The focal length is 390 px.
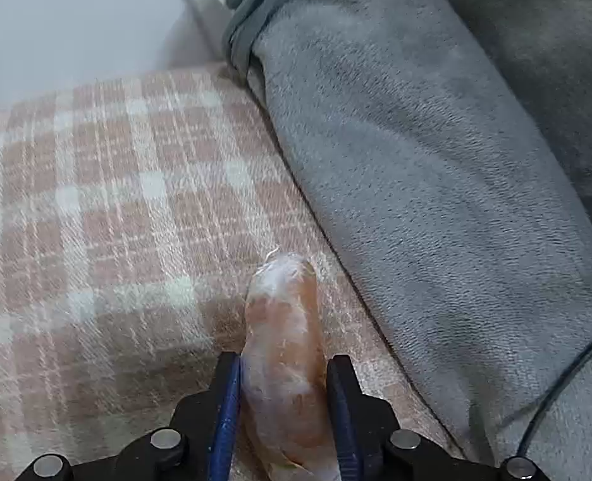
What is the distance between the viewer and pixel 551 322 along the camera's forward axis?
106 mm

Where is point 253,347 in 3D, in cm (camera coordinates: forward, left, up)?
(11.2, 1.2, -3.2)

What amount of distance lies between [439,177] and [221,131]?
0.332 feet

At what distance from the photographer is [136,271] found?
13.8 cm

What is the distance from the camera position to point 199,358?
129mm

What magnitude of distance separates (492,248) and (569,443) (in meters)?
0.072

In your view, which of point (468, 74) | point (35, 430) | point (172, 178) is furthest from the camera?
point (172, 178)

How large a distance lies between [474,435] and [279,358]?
7.9cm

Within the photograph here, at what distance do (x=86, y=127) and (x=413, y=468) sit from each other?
0.613ft

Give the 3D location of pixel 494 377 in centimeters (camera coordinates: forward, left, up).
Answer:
(11.0, -6.5, -4.4)

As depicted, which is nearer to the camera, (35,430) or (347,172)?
(35,430)

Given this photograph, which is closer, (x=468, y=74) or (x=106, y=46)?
(x=468, y=74)

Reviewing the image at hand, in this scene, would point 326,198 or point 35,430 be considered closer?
point 35,430

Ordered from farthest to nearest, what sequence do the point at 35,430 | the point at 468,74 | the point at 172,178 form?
the point at 172,178 > the point at 468,74 > the point at 35,430

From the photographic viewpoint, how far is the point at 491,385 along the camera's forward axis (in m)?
0.111

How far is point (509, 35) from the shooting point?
12.6cm

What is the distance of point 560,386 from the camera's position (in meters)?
0.098

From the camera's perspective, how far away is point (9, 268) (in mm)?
125

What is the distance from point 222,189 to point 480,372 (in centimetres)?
12.3

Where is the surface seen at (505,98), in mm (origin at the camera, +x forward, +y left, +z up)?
(127, -80, 55)

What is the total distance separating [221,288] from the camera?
143mm

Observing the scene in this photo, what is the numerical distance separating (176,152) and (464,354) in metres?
0.143

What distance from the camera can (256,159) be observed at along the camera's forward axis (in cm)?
17.3
